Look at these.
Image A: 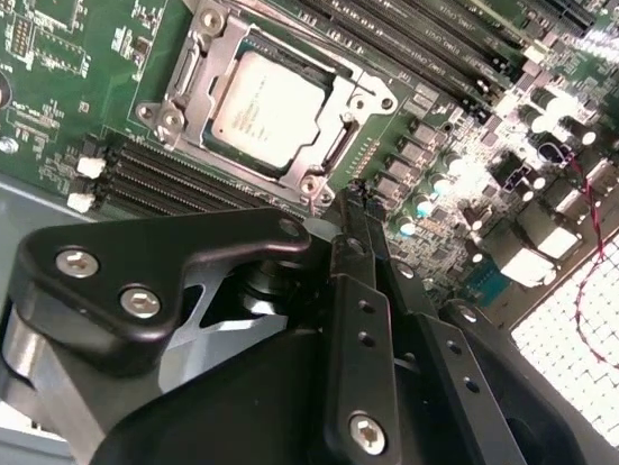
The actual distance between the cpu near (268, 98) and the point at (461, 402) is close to 153mm.
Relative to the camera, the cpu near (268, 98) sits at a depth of 193mm.
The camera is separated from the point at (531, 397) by 92mm.
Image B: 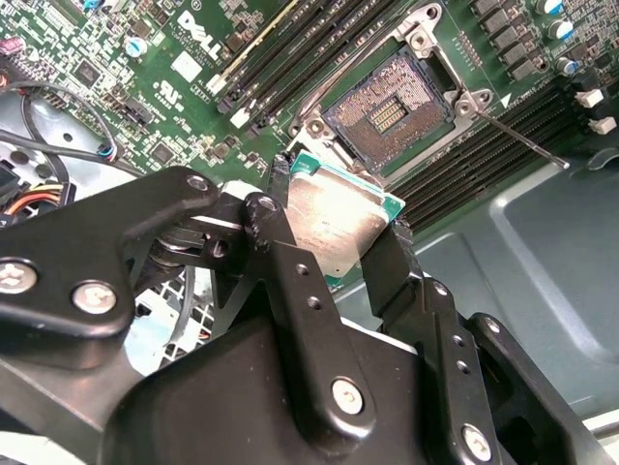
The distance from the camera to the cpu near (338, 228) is 150mm.
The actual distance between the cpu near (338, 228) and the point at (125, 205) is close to 83mm.
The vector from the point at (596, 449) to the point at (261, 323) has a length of 78mm.
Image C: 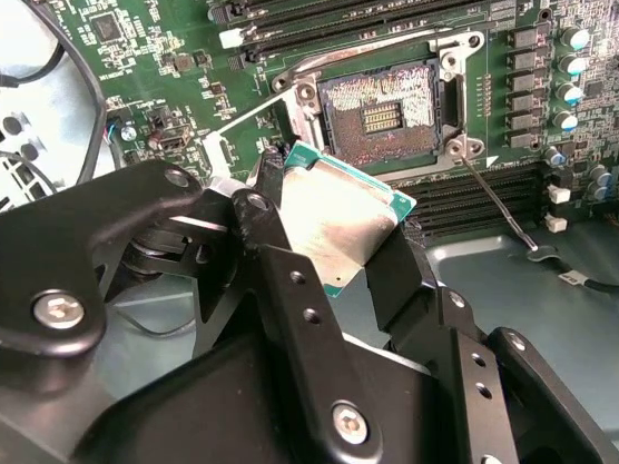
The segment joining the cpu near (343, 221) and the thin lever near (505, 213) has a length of 151mm.
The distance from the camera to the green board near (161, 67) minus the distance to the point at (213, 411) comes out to 154mm.
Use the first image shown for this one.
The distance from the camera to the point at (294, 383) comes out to 76mm.
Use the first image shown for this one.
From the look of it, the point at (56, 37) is 187mm from the camera.
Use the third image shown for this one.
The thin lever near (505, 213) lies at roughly 258mm from the camera.
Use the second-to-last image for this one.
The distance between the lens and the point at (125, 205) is 86mm.
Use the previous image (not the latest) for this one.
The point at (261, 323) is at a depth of 79mm.
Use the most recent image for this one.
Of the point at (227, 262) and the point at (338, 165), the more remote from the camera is the point at (338, 165).
